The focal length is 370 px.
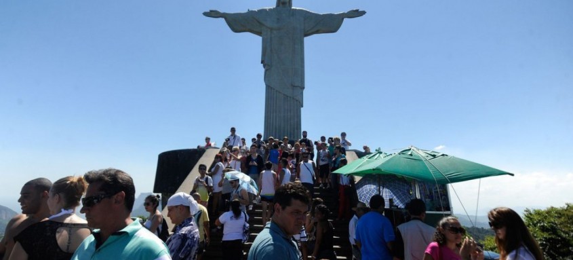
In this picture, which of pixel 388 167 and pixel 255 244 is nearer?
pixel 255 244

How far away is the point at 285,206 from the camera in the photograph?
2312 mm

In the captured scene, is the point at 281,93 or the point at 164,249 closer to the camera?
the point at 164,249

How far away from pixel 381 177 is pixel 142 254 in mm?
6132

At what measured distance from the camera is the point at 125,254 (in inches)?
74.3

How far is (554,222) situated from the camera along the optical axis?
248 inches

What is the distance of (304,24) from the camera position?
16.5m

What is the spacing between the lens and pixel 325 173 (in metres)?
10.3

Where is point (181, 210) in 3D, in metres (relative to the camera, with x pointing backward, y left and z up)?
(-3.64, 1.02, -0.78)

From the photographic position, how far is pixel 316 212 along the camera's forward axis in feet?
17.3

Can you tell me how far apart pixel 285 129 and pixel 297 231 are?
13153 mm

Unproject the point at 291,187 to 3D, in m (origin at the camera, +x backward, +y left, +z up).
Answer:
(-2.39, -0.03, -0.36)

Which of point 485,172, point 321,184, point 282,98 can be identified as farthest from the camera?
point 282,98

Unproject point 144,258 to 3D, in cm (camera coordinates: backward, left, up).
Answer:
(-188, 71, -65)

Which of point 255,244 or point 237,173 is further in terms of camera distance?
point 237,173

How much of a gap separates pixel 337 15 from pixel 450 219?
1395 cm

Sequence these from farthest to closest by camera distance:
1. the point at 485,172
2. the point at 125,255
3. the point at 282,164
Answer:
1. the point at 282,164
2. the point at 485,172
3. the point at 125,255

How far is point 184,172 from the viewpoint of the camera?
12.9m

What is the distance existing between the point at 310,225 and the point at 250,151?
17.1ft

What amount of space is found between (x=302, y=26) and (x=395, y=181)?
10.6 m

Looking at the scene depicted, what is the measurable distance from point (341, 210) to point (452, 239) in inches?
184

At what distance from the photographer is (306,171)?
8.77 metres

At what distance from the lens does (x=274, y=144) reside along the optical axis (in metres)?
10.7
